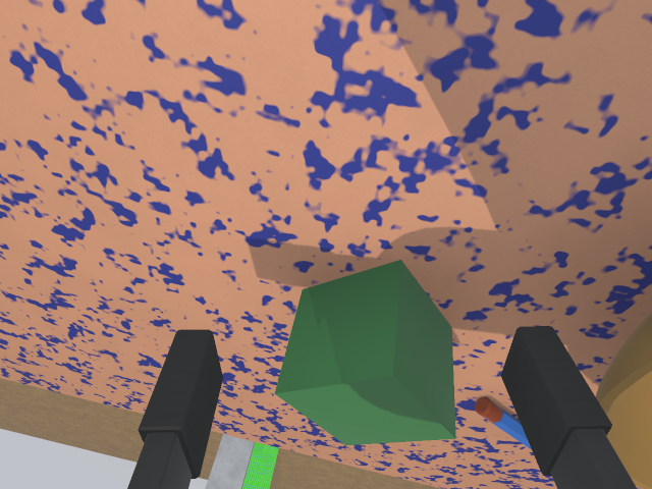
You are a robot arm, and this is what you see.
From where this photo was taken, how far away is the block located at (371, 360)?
12.8 cm
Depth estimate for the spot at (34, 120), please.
13.3 cm
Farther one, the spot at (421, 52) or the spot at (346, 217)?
the spot at (346, 217)
